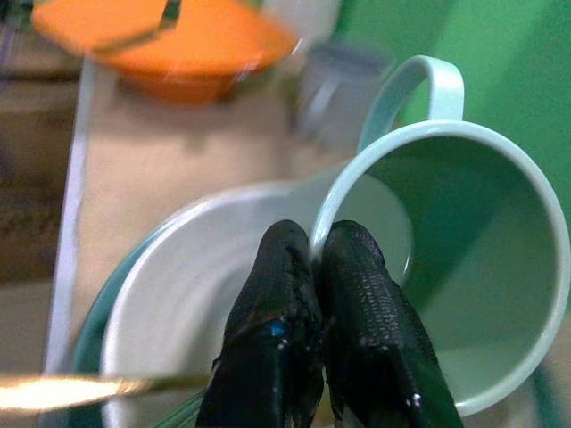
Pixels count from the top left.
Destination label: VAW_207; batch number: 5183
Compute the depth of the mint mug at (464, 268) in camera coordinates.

Approx. 0.132m.

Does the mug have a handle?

Yes, it does.

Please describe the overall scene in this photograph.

A gripper with two black fingers holds a pale mint mug by its rim above a white, rounded dish. Behind it, a blurry orange object and a grey container rest on a light brown surface. A bright green surface fills the upper right of the background.

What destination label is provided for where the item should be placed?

VAW_207

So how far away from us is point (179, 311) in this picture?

Approx. 0.158m.

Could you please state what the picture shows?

The picture shows a black two-fingered gripper grasping a light-coloured mug by the rim, with other blurry items on the surface behind it.

